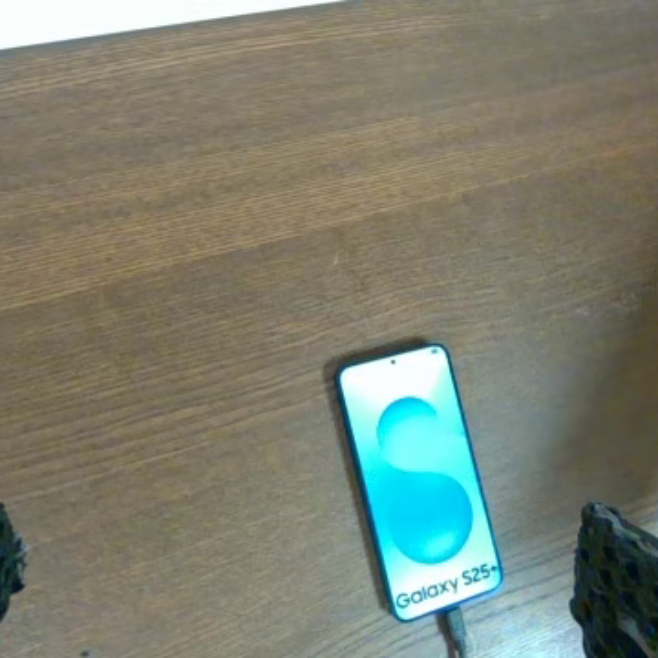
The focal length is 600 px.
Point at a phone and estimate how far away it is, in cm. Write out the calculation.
Position in the image: (397, 390)
Edge pixels: (388, 356), (450, 605)
Size in the image = √((450 − 388)² + (605 − 356)²) = 257 px
Actual size ≈ 15.6 cm
Depth = focal length × actual size / size in the image = 600 × 15.6 / 257 = 36.4 cm
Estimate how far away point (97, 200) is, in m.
0.35
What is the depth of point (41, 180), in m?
0.34
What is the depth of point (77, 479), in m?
0.33
